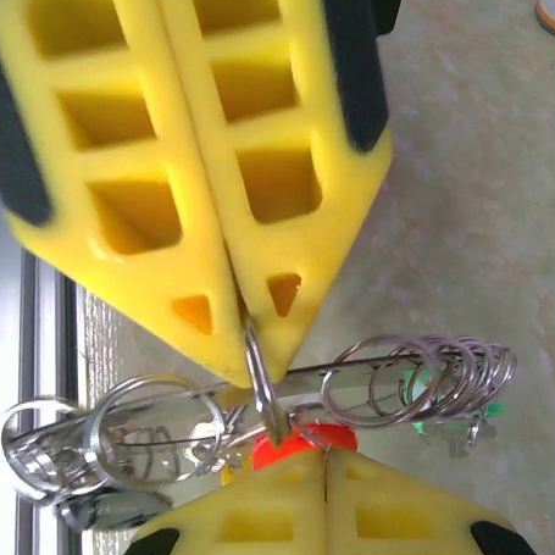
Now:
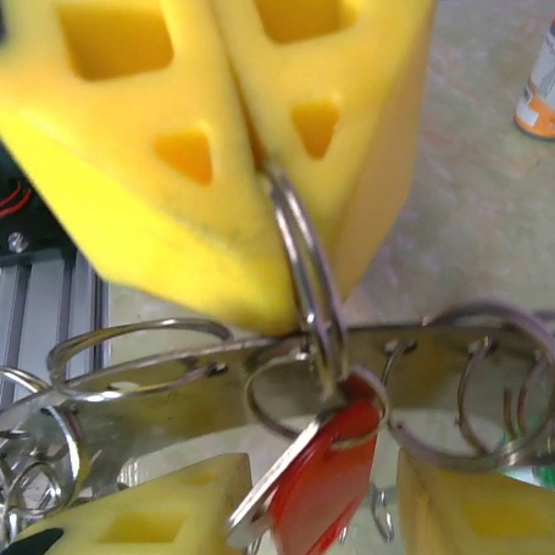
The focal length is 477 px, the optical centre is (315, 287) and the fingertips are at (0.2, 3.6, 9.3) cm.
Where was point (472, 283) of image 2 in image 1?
[464, 194]
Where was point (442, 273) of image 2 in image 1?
[434, 179]
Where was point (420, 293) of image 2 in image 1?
[410, 199]
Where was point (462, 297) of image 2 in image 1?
[452, 208]
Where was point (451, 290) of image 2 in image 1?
[442, 199]
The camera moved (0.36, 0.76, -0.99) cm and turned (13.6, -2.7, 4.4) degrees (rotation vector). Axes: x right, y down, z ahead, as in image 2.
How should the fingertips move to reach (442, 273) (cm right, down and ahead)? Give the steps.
Same point in image 1: (434, 179)
Lens distortion: small, but there's too little parallax to triangulate reliably
Depth ≈ 33.5 cm
Right of the camera = (x - centre x) * depth / focal length = (442 - 315) * 33.5 / 477 = 8.9 cm
Down from the camera = (y - centre y) * depth / focal length = (273 - 287) * 33.5 / 477 = -1.0 cm
Offset = (right, down, depth) - fingertips = (8.9, -1.0, 33.5) - (0.2, 3.6, 9.3) = (8.7, -4.6, 24.2) cm
Would closing now pinch that exact spot? no
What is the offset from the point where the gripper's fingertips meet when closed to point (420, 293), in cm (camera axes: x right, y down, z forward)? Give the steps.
Same point in image 1: (410, 199)
Lens distortion: small
Without the rotation = (410, 199) rotated by (-13.6, 2.7, -4.4) degrees = (429, 305)
Shift in y = 305 - 293 = 12 px
Pixels from centre = 305 - 287 = 18 px
Depth = (focal length * move down - pixels from centre * move ahead) / shift = (477 * 0.76 - 18 * (-0.99)) / 12 = (362.52 - (-17.82)) / 12 = 380.34 / 12 = 31.7 cm
Right of the camera = (x - centre x) * depth / focal length = (420 - 315) * 31.7 / 477 = 7.0 cm
Down from the camera = (y - centre y) * depth / focal length = (293 - 287) * 31.7 / 477 = 0.4 cm
Offset = (right, down, depth) - fingertips = (7.0, 0.4, 31.7) - (0.2, 3.6, 9.3) = (6.8, -3.2, 22.4) cm
Would closing now pinch that exact spot? no
